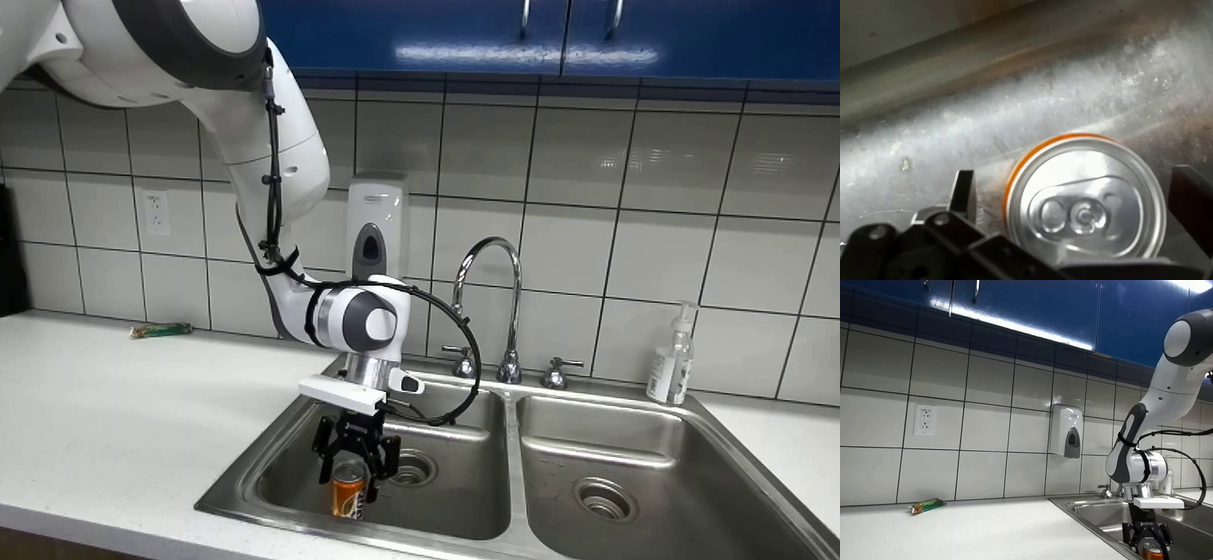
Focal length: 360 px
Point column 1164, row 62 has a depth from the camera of 21.5 centimetres.
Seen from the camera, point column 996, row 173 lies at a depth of 21.4 centimetres.
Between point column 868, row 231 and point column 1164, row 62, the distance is 18.2 centimetres.
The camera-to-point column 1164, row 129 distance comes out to 21.6 centimetres.
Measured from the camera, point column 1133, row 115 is 21.7 centimetres away.
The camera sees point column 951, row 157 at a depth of 21.4 centimetres.
